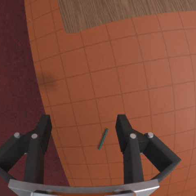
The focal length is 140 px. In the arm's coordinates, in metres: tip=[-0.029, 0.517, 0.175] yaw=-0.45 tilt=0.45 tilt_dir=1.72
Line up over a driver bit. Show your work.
Driver bit: pixel (103, 139)
Spot straight below the gripper: (100, 98)
Offset right in the picture: about 0.009 m
Offset up in the picture: about -0.073 m
Picture right, in the arm's axes = (cos(yaw), sin(yaw)) = (cos(-0.45), sin(-0.45)) = (0.900, -0.435)
Picture up, in the arm's axes = (-sin(yaw), cos(yaw)) = (0.435, 0.900)
Move = offset right * picture right + offset up * picture up = 0.009 * (0.900, -0.435) + (-0.073) * (0.435, 0.900) = (-0.024, -0.070) m
Target = tip + move = (-0.029, 0.517) + (-0.024, -0.070) = (-0.053, 0.447) m
Distance to move = sqrt((-0.024)^2 + (-0.070)^2) = 0.074 m
Lined up before the move (within 0.02 m)? 0.074 >= 0.02, so no
